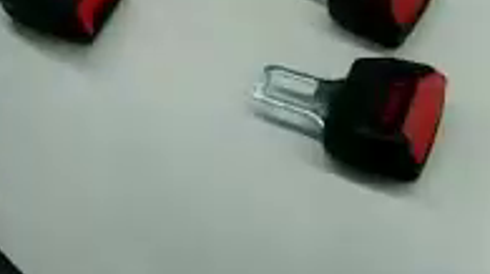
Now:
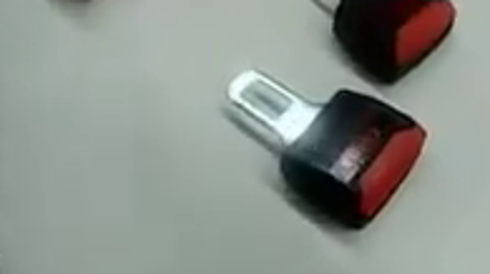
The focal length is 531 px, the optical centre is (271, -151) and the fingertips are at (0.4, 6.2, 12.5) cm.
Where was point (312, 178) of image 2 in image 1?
[355, 144]
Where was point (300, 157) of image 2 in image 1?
[338, 128]
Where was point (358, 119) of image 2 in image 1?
[381, 79]
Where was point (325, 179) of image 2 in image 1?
[368, 140]
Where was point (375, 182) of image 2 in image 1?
[416, 128]
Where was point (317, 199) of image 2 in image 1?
[364, 165]
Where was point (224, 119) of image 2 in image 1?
[253, 117]
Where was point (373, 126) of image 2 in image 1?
[397, 81]
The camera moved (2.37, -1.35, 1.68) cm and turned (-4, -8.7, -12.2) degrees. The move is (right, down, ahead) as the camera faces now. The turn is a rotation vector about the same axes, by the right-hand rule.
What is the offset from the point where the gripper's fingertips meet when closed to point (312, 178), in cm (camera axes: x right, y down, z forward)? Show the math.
Same point in image 1: (355, 144)
Lens distortion: large, but it has little effect on this depth
Without the rotation = (355, 144) rotated by (4, 8.7, 12.2) degrees = (374, 124)
Shift in x = 374 - 312 = 62 px
Pixels from centre = 374 - 271 = 103 px
Depth = (focal length · move right - pixels from centre · move ahead) / shift = (531 · 2.37 - 103 · 1.68) / 62 = (1258.47 - 173.04) / 62 = 1085.43 / 62 = 17.5 cm
Right of the camera ≈ 1.6 cm
Down from the camera ≈ 12.6 cm
From the fingertips = (right, down, depth) - fingertips = (1.6, 12.6, 17.5) - (0.4, 6.2, 12.5) = (1.2, 6.4, 5.0) cm
Between the fingers? no
